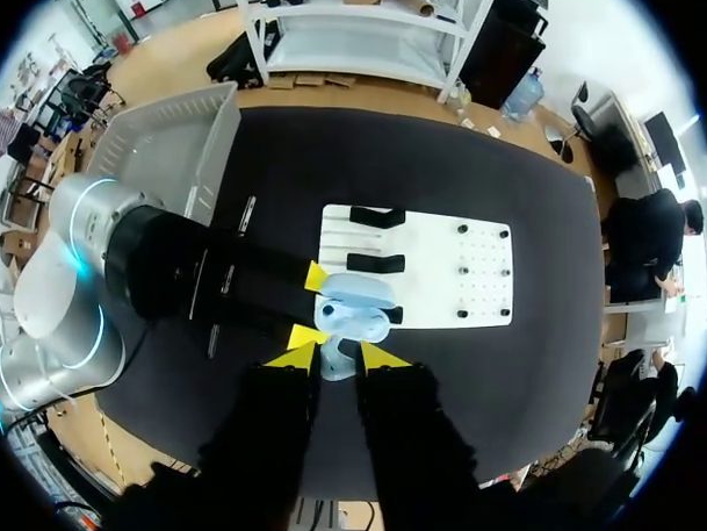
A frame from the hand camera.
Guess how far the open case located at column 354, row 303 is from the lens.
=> roughly 6.2 inches
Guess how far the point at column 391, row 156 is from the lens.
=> roughly 13.7 inches
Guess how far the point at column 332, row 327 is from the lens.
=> roughly 6.2 inches
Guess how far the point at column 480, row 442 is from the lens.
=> roughly 11.7 inches
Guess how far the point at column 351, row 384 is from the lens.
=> roughly 11.8 inches
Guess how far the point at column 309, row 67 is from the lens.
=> roughly 42.7 inches
